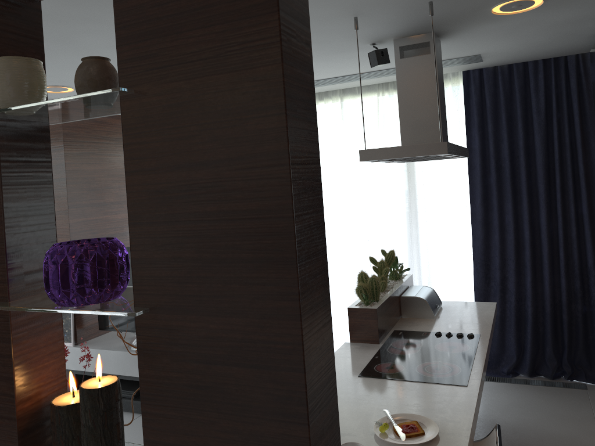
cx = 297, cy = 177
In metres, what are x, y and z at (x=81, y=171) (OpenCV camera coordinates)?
(-1.87, -0.05, 4.43)

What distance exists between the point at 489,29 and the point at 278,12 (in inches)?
110

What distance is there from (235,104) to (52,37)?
236cm

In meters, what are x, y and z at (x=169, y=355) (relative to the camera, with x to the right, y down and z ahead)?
(-0.19, 0.26, 0.75)

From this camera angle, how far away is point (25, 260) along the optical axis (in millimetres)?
918

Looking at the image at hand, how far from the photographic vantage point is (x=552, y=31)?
325 cm

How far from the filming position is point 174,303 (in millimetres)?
741

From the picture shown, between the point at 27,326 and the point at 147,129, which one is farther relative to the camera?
the point at 27,326

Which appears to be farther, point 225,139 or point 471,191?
point 471,191

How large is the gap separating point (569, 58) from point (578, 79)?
186 mm

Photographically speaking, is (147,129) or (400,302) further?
(400,302)

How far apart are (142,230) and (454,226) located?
13.2ft

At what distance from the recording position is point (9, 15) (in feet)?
3.03

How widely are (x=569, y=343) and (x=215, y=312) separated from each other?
416cm

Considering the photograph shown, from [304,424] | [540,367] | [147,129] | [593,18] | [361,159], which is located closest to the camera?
[304,424]

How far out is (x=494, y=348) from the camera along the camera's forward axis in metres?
4.29

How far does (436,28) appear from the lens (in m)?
2.98

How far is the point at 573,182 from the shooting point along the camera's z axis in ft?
13.2

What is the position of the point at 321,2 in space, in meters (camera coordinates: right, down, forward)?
(0.11, -0.82, 2.41)

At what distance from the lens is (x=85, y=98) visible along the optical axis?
2.54 ft

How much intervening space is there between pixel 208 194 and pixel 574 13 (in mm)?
2903

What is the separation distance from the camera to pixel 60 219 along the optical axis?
4.31 meters

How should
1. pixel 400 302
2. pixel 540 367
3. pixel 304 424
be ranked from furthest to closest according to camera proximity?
pixel 540 367
pixel 400 302
pixel 304 424
